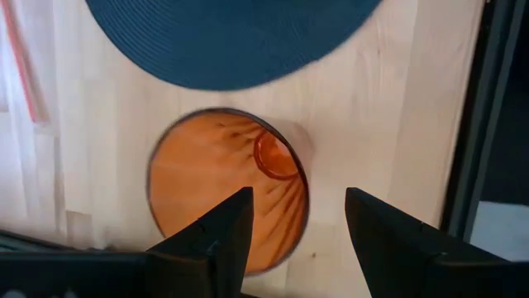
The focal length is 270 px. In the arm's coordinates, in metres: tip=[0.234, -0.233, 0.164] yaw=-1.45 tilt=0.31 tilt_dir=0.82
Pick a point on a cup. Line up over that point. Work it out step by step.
Cup: at (224, 186)
Where the gripper would land: (311, 151)
Offset right in the image ≈ -0.100 m
Offset up in the image ≈ -0.043 m
Image right, in the arm's axes = (cos(yaw), sin(yaw)) = (cos(-1.45), sin(-1.45)) = (0.121, -0.993)
Image up, in the arm's axes = (-sin(yaw), cos(yaw)) = (0.993, 0.121)
Move = offset right × image right + offset up × image up = -0.100 × (0.121, -0.993) + (-0.043) × (0.993, 0.121) = (-0.055, 0.094) m
Goal = tip + move = (0.234, -0.233) + (-0.055, 0.094) = (0.179, -0.139) m
Length of the move = √((-0.055)² + 0.094²) = 0.109 m
Already lined up (within 0.02 m)? 0.109 ≥ 0.02, so no
